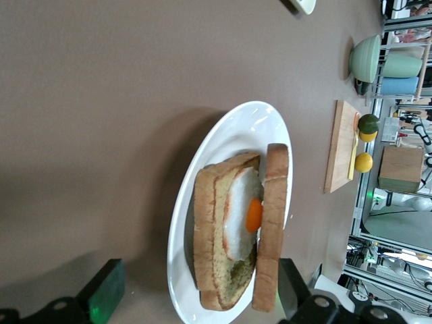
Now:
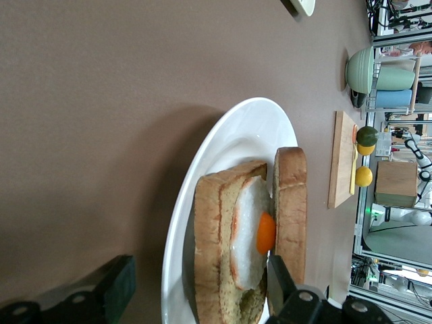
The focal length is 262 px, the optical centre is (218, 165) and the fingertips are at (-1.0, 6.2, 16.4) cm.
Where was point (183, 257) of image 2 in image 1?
[185, 232]
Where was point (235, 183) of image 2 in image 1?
[229, 174]
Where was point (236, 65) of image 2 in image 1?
[235, 68]
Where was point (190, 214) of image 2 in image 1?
[190, 199]
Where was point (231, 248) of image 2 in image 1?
[224, 227]
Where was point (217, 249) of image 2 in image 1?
[211, 227]
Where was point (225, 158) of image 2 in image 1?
[224, 151]
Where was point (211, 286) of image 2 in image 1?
[206, 256]
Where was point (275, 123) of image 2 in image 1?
[268, 121]
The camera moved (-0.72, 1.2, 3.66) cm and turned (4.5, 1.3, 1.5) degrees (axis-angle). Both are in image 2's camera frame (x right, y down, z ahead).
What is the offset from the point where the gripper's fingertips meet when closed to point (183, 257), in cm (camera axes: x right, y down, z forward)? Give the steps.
Match in image 1: (185, 232)
Lens distortion: small
Without the rotation = (185, 232) rotated by (-4.5, -1.3, -1.5) degrees = (180, 256)
Parallax in x = 180 − 183 = -3 px, too small to triangulate
Depth by eye ≈ 16.3 cm
Right of the camera = (x − centre x) × depth / focal length = (183 − 218) × 16.3 / 262 = -2.2 cm
Down from the camera = (y − centre y) × depth / focal length = (257 − 165) × 16.3 / 262 = 5.7 cm
From the fingertips = (right, down, depth) − fingertips = (-2.2, 5.7, 16.3) − (-1.0, 6.2, 16.4) = (-1.2, -0.5, -0.1) cm
Between the fingers? yes
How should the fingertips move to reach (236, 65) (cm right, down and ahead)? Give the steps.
Match in image 1: (235, 68)
Lens distortion: small
Without the rotation = (235, 68) rotated by (-4.5, -1.3, -1.5) degrees = (226, 91)
Parallax in y = 91 − 65 = 26 px
Pixels from centre = 91 − 165 = -74 px
Depth = (focal length × move down − pixels from centre × move ahead) / parallax = (262 × 1.2 − (-74) × 3.66) / 26 = (314.4 − (-270.84)) / 26 = 585.24 / 26 = 22.5 cm
Right of the camera = (x − centre x) × depth / focal length = (236 − 218) × 22.5 / 262 = 1.5 cm
Down from the camera = (y − centre y) × depth / focal length = (65 − 165) × 22.5 / 262 = -8.6 cm
From the fingertips = (right, down, depth) − fingertips = (1.5, -8.6, 22.5) − (-1.0, 6.2, 16.4) = (2.5, -14.8, 6.1) cm
Between the fingers? no
